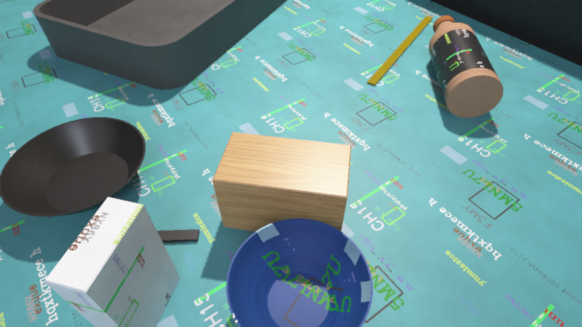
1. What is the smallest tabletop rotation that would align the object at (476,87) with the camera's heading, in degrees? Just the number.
5
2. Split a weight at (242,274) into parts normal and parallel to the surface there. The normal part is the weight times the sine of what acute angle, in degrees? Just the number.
33
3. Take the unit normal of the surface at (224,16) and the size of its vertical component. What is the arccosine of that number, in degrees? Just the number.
90
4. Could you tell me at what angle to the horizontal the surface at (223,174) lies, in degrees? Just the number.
0
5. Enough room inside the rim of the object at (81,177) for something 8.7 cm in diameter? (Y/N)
Y.
